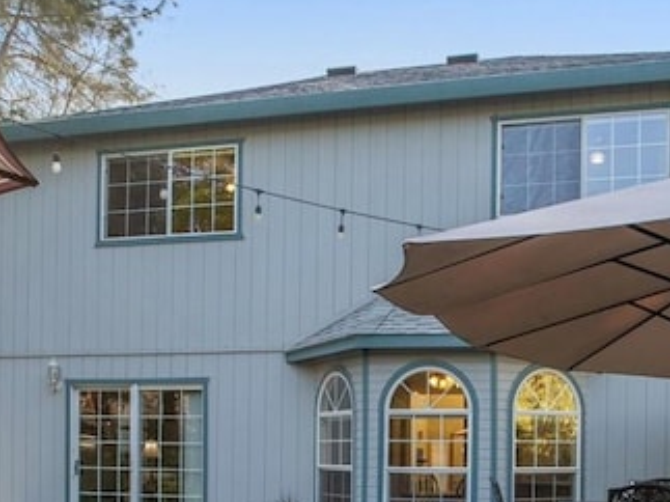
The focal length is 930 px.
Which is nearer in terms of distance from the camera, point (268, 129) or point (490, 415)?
point (490, 415)

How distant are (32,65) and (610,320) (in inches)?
604

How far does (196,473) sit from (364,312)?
250cm

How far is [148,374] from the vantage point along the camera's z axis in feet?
32.7

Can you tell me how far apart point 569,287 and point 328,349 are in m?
4.98

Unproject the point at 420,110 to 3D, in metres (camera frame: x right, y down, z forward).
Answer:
(0.84, -1.36, 9.27)

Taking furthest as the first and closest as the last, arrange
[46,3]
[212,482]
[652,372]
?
[46,3], [212,482], [652,372]

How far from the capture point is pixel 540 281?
346 cm

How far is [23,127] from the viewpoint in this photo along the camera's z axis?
1035 cm

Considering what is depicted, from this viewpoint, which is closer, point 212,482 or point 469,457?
point 469,457

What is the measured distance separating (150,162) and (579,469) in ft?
18.0

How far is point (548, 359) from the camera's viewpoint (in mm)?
4423

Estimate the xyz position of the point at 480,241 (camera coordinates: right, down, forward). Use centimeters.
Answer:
(41, -3, 265)

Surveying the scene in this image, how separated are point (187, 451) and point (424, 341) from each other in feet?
10.4

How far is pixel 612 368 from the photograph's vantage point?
181 inches

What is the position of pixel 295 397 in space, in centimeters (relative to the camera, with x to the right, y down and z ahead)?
(-39, 147, 934)

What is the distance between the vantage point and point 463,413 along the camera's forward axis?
805 cm

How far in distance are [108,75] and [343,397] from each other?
11341mm

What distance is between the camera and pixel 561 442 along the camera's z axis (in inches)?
318

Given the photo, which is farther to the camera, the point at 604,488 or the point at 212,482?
the point at 212,482

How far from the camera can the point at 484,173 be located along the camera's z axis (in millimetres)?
8966

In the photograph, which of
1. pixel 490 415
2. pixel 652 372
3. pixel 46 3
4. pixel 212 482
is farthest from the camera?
pixel 46 3

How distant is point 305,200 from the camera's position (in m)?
9.60
